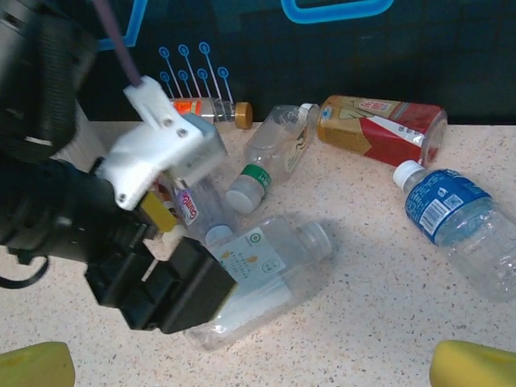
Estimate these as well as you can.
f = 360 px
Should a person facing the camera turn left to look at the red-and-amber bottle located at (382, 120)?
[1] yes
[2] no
1
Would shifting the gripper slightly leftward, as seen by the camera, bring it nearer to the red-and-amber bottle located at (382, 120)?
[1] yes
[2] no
2
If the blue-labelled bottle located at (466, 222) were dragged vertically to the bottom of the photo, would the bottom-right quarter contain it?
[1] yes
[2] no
1
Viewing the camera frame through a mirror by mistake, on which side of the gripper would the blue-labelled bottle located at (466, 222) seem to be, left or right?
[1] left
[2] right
1
